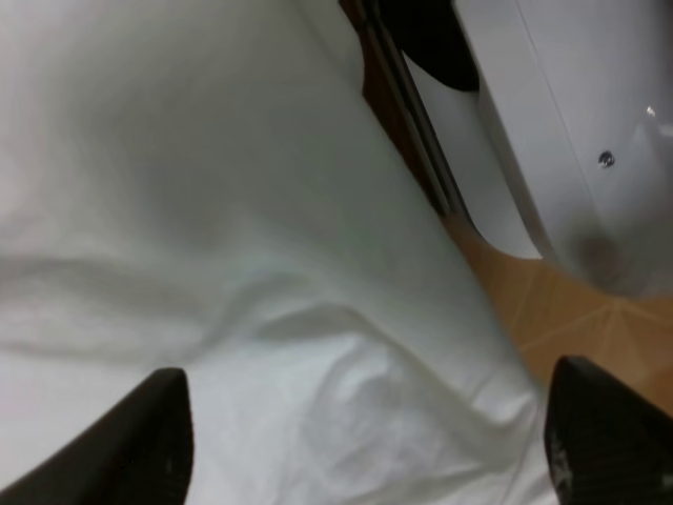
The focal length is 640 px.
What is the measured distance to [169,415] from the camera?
9.9cm

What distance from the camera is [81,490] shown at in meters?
0.074

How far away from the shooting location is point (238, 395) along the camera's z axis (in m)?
0.210

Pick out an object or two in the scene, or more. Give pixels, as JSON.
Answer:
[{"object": "floor", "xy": [568, 317]}]

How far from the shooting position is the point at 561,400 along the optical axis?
0.329 feet
